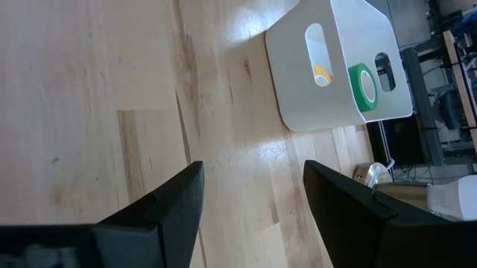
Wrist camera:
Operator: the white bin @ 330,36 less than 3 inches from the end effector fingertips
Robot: No.
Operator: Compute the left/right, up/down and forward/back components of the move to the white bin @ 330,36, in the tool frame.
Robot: Right 2.7 inches, up 2.4 inches and forward 5.0 inches.
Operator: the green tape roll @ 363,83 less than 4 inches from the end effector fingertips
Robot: No.
